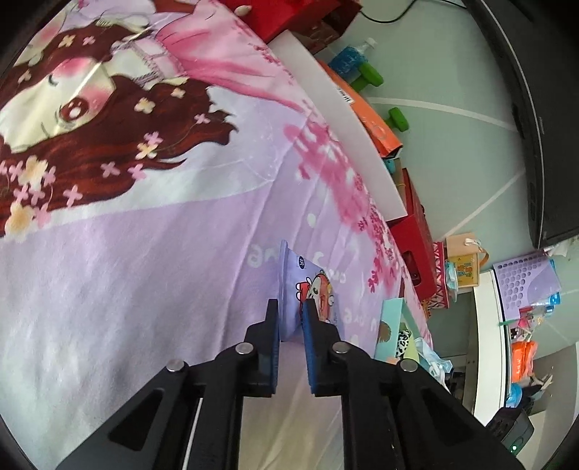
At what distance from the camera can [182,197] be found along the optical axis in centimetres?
10.8

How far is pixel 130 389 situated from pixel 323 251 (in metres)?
0.182

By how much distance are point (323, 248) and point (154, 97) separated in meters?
0.186

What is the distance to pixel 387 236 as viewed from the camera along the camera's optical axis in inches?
14.36

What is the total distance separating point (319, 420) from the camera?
0.148 meters

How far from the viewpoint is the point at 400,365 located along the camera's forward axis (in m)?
0.064

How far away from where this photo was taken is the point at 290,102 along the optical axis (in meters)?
0.221

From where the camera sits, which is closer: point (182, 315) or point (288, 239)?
point (182, 315)

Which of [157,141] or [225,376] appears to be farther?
[157,141]

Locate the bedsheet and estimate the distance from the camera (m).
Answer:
(152,253), 0.090 m

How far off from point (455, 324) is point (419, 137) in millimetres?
1206

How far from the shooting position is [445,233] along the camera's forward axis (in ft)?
2.349

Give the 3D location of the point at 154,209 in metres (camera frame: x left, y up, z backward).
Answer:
(0.066, 0.020, -0.095)

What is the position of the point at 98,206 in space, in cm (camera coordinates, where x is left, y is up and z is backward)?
(8.6, 1.9, -7.3)

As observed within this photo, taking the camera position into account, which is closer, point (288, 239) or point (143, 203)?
point (143, 203)

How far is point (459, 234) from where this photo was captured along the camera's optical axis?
0.686 meters

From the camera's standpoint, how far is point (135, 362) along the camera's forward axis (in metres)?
0.071

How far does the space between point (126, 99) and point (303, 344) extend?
207mm
